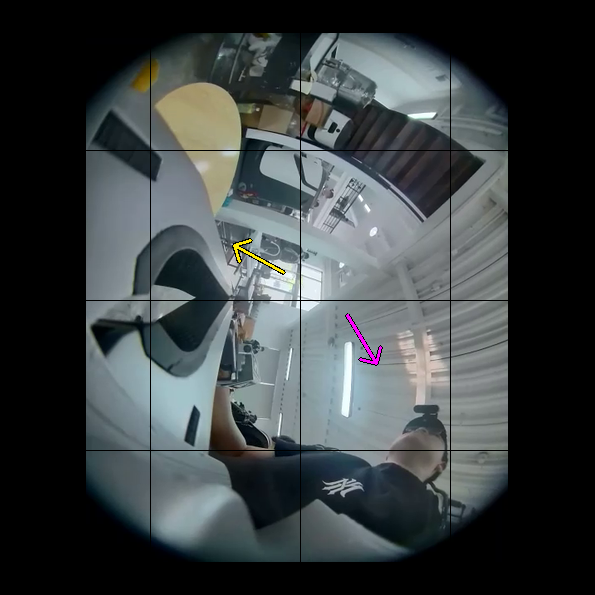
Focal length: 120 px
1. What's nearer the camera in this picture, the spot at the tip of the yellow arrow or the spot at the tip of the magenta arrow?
the spot at the tip of the yellow arrow
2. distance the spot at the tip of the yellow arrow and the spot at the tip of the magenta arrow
2.54 m
